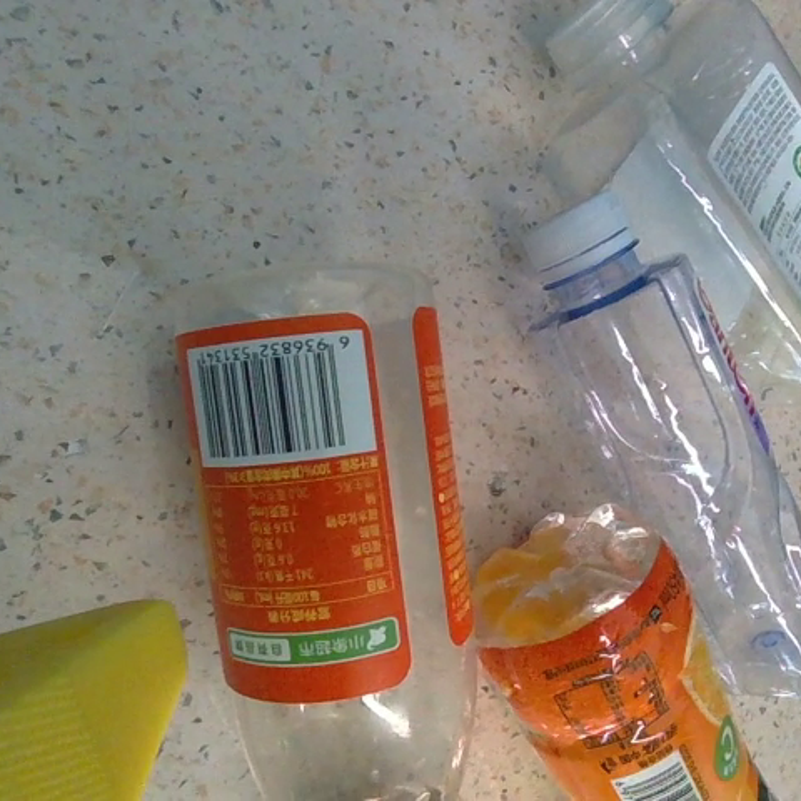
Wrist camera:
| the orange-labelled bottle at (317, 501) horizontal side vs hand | left |
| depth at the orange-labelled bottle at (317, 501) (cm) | 12.1 |
